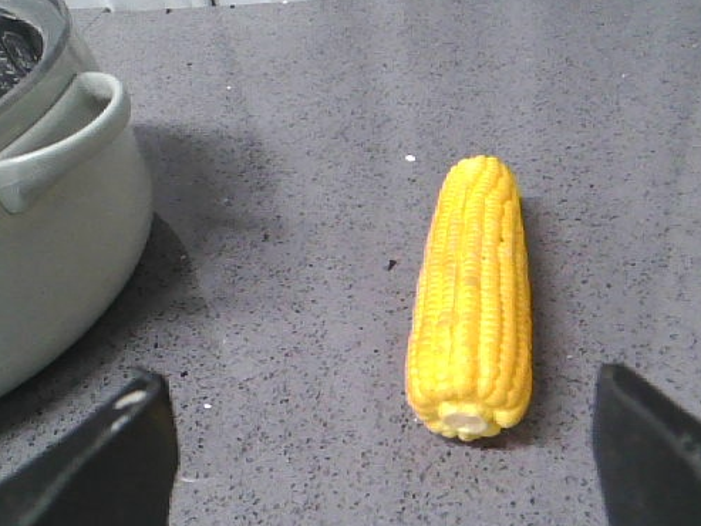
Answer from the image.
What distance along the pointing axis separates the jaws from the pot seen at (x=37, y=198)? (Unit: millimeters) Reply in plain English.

In the pointing direction, the distance still to close between the jaws and the pot seen at (x=37, y=198) is 183 mm.

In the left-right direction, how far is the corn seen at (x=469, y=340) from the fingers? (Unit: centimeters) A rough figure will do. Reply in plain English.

The lateral move that lines the hand up with the corn seen at (x=469, y=340) is 4 cm to the right.

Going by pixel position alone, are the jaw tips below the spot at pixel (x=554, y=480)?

No.

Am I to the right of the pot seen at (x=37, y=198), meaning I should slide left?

yes

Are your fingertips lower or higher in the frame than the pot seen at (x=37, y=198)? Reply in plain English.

The fingertips are lower in the frame.

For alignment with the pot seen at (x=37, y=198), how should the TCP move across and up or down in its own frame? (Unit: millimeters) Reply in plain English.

The alignment correction needed for the pot seen at (x=37, y=198) in the gripper's own frame is 141 mm to the left and 21 mm down.

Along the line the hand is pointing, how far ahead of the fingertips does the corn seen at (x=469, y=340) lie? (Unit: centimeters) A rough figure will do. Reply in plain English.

The gripper's remaining advance to be level with the corn seen at (x=469, y=340) is 14 cm.

